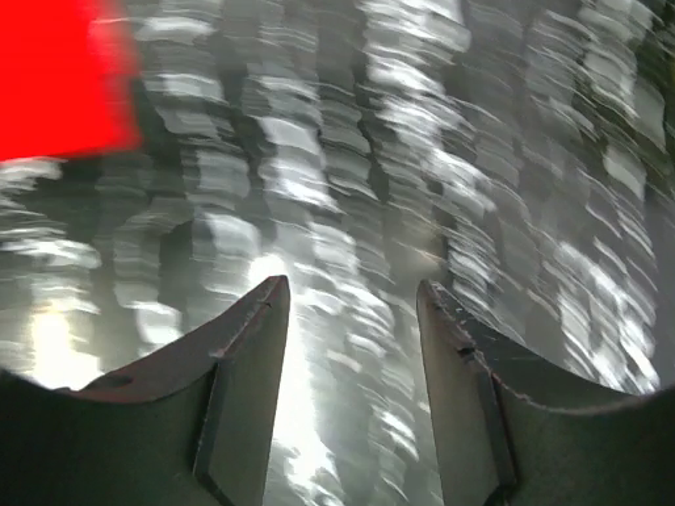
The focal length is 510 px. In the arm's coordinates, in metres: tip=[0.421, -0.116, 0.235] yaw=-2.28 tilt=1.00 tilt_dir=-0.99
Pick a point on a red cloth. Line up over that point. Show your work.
Red cloth: at (29, 72)
Spot straight below the gripper: (228, 273)
Error right in the image ~ -0.123 m
Error up in the image ~ 0.120 m
Image right, in the arm's axes = (cos(yaw), sin(yaw)) = (cos(-2.28), sin(-2.28)) = (-0.651, -0.759)
Image up, in the arm's axes = (-sin(yaw), cos(yaw)) = (0.759, -0.651)
Move = error right * image right + error up * image up = -0.123 * (-0.651, -0.759) + 0.120 * (0.759, -0.651) = (0.171, 0.015) m
New position = tip + move = (0.421, -0.116) + (0.171, 0.015) = (0.592, -0.101) m
Length of the move = sqrt(0.171**2 + 0.015**2) = 0.172 m
Lined up already (within 0.02 m)? 0.172 >= 0.02, so no
